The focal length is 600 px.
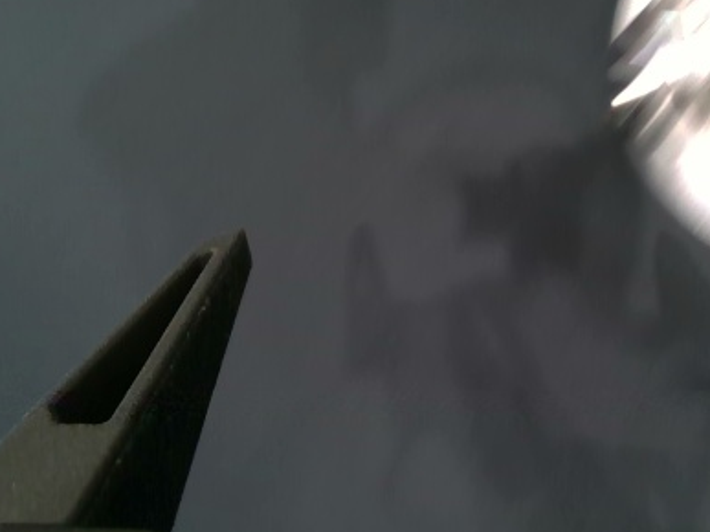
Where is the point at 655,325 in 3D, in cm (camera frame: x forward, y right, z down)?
(19.1, 10.3, 2.0)

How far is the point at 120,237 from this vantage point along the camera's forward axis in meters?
0.235

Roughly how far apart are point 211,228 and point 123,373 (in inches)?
5.47

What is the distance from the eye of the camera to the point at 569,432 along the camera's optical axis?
204 mm

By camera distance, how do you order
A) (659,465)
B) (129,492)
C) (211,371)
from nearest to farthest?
1. (129,492)
2. (211,371)
3. (659,465)

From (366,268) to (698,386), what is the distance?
0.403ft

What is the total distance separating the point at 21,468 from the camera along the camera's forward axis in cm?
7.4

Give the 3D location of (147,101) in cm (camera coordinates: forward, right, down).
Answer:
(22.5, -7.3, -5.9)

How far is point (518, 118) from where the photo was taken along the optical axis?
193 mm

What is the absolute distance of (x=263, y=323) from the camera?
0.744 feet

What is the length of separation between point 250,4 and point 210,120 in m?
0.042

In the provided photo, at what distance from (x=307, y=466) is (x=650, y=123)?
174mm

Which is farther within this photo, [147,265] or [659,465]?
[147,265]

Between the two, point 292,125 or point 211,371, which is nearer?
point 211,371

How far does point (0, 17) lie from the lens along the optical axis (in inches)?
9.22

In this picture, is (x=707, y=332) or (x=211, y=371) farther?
(x=707, y=332)

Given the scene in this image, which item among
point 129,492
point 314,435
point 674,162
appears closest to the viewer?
point 129,492

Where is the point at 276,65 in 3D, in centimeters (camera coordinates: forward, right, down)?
(21.1, -2.6, -6.9)

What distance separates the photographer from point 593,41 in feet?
0.600

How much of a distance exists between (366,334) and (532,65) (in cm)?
10.9

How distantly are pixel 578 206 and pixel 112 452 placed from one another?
0.162m

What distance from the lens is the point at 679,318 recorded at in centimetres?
18.9

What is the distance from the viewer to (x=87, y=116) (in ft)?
0.759
